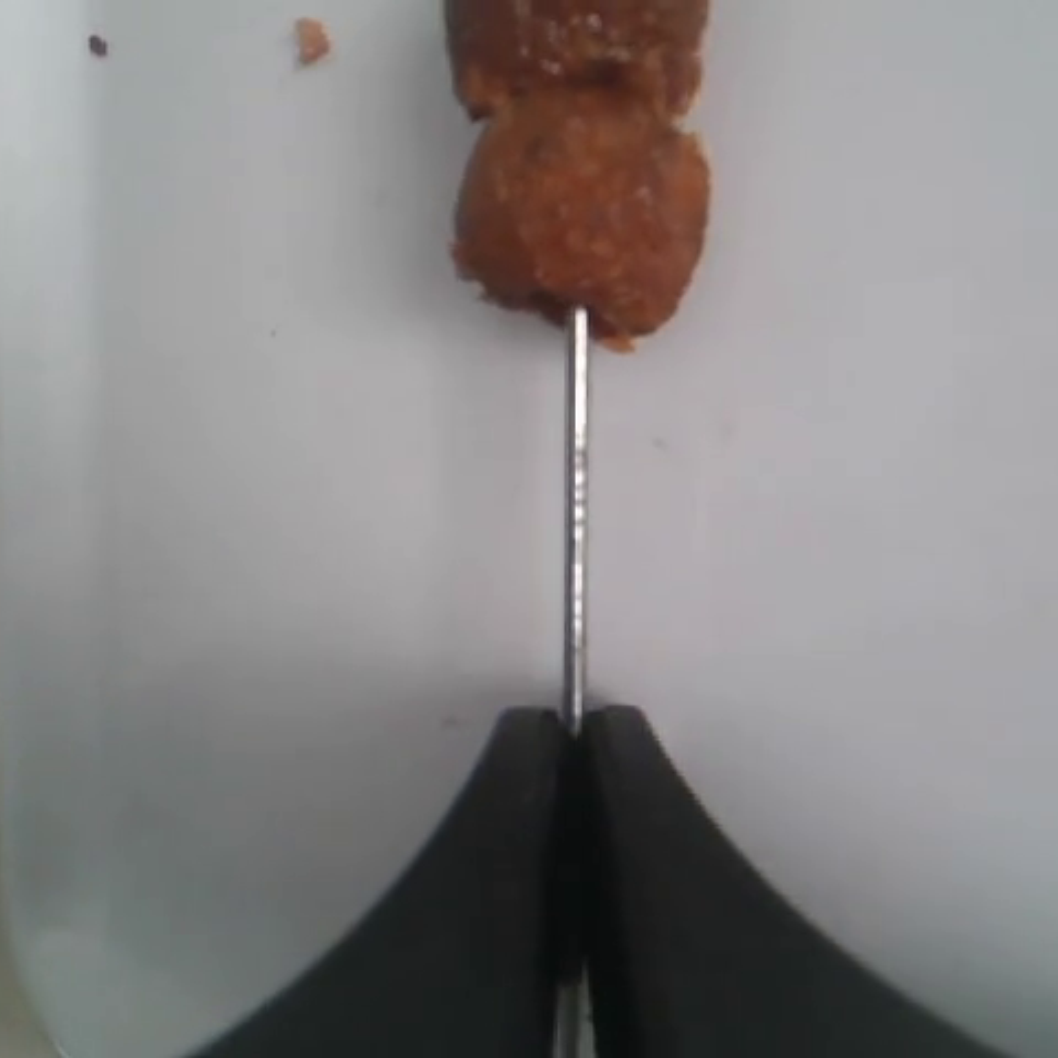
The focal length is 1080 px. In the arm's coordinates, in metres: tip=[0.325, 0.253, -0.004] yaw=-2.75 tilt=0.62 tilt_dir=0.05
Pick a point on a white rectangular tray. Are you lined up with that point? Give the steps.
White rectangular tray: pixel (929, 552)
Going straight down, the gripper lands at: (616, 763)
Offset right in the image ≈ 0.034 m
Offset up in the image ≈ 0.029 m
Image right, in the arm's axes = (cos(yaw), sin(yaw)) = (cos(-2.75), sin(-2.75)) = (-0.924, -0.382)
Image up, in the arm's axes = (-sin(yaw), cos(yaw)) = (0.382, -0.924)
Move = offset right × image right + offset up × image up = 0.034 × (-0.924, -0.382) + 0.029 × (0.382, -0.924) = (-0.020, -0.040) m
Goal = tip + move = (0.325, 0.253) + (-0.020, -0.040) = (0.305, 0.213) m
Distance to move = √((-0.020)² + (-0.040)²) = 0.045 m
Lined up (within 0.02 m)? 0.045 ≥ 0.02, so no
